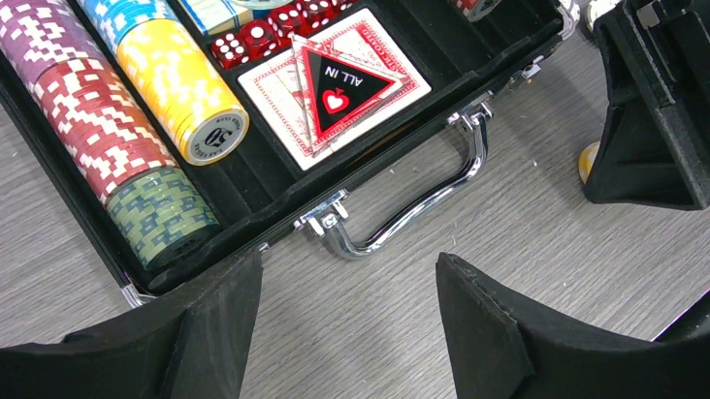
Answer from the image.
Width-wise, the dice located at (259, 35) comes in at 0.018 meters.
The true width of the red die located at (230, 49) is 0.017 meters.
